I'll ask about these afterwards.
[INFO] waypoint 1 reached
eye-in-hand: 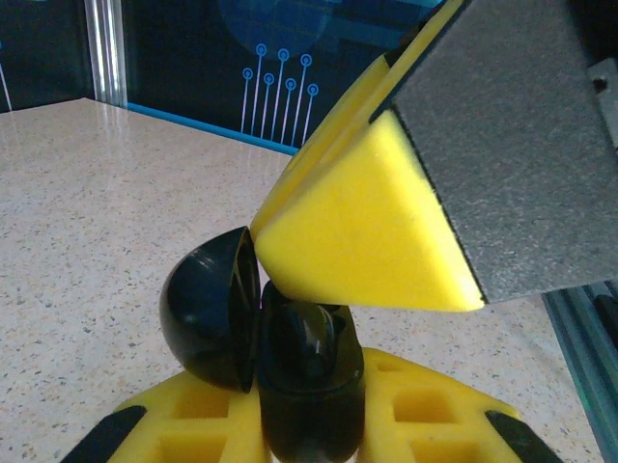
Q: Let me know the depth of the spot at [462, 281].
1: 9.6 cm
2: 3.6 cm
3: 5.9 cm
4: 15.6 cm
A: 3: 5.9 cm
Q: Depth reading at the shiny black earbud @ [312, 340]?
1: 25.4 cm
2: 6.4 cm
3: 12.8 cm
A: 2: 6.4 cm
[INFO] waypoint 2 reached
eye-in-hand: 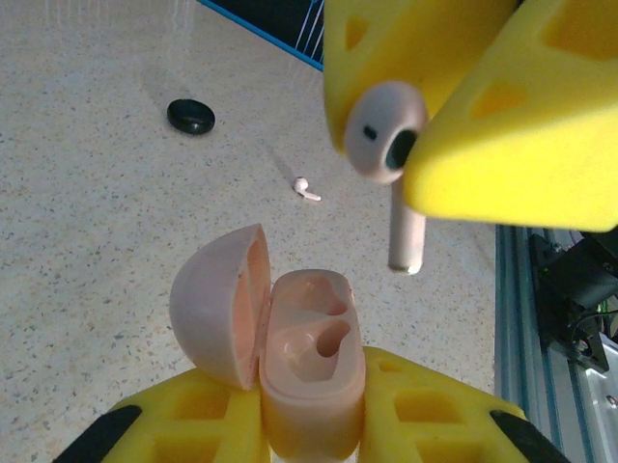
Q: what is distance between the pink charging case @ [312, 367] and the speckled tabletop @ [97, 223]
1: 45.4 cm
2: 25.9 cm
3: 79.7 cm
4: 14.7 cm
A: 2: 25.9 cm
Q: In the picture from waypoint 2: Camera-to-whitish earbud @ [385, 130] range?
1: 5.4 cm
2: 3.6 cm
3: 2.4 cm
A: 1: 5.4 cm
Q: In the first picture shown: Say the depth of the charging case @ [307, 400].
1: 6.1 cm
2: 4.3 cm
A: 1: 6.1 cm
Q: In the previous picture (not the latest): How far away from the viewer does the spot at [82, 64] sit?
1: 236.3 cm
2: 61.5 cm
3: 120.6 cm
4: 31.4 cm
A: 2: 61.5 cm
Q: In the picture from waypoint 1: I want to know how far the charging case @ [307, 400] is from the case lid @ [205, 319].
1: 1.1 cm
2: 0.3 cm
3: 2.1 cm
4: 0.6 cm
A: 3: 2.1 cm
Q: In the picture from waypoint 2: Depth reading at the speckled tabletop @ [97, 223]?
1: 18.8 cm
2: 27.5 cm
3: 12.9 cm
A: 2: 27.5 cm
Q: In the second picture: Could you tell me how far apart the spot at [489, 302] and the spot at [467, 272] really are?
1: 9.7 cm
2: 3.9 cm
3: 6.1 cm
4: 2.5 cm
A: 2: 3.9 cm
